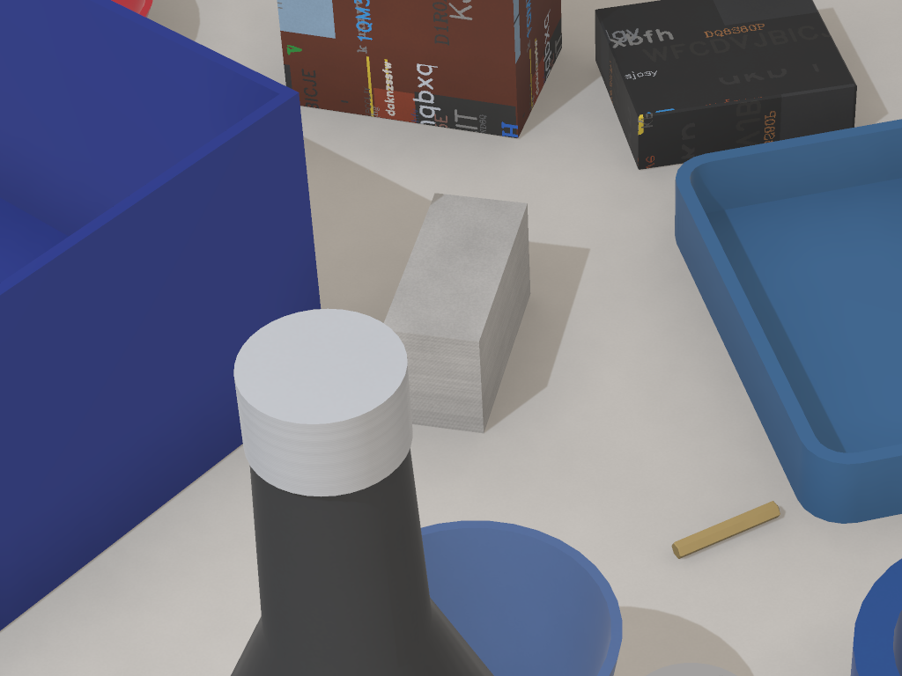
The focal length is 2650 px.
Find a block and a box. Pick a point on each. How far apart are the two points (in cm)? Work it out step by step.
Block: pixel (462, 307), depth ≈ 86.9 cm
Box: pixel (720, 75), depth ≈ 98.7 cm
Difference in the image plane ≈ 13.1 cm
Depth difference = 98.7 - 86.9 = 11.8 cm
Total distance = sqrt(difference in the image plane^2 + depth difference^2) = sqrt(13.1^2 + 11.8^2) = 17.6 cm
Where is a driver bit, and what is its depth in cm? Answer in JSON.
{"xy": [726, 530], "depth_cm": 83.7}
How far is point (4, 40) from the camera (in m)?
0.924
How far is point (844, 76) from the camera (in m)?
0.983
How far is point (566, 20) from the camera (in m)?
1.063
